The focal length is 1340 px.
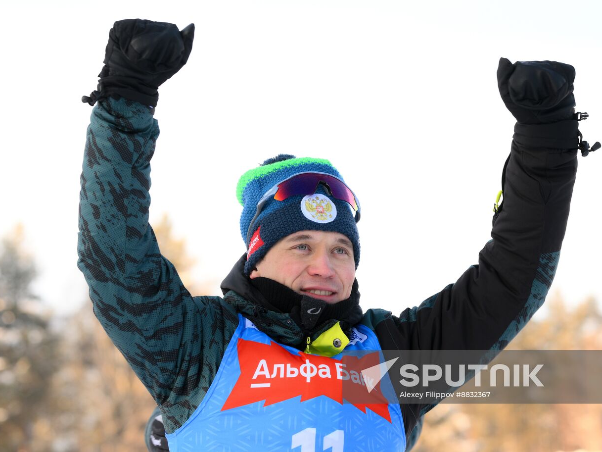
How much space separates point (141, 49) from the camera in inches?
155

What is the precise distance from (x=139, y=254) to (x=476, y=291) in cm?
150

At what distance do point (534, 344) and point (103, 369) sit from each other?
85.1 feet

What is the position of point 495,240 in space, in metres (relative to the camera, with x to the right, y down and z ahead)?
(0.74, 0.05, 5.10)

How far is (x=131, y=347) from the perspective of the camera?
4222mm

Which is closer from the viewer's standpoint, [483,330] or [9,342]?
[483,330]

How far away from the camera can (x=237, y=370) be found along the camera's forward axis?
439cm

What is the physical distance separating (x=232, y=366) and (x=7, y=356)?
141ft

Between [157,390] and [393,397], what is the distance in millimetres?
900

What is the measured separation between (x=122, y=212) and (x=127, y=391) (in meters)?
44.7

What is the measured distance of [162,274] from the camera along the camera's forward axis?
4.35 metres

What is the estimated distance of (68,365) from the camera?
162ft

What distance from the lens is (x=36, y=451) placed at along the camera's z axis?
151ft

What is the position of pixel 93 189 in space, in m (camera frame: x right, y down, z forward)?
(-0.62, -0.11, 4.05)

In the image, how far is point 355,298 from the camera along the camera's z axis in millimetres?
5111

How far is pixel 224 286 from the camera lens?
5109 millimetres

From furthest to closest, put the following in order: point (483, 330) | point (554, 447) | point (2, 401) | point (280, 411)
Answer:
1. point (554, 447)
2. point (2, 401)
3. point (483, 330)
4. point (280, 411)

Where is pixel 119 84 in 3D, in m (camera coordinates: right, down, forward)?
(-0.55, -0.43, 4.09)

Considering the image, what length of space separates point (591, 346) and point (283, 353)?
70009 mm

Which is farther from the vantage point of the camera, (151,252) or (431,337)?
(431,337)

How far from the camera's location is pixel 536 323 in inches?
2672

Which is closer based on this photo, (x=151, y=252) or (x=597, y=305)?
(x=151, y=252)

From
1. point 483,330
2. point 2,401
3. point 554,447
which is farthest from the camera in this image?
point 554,447
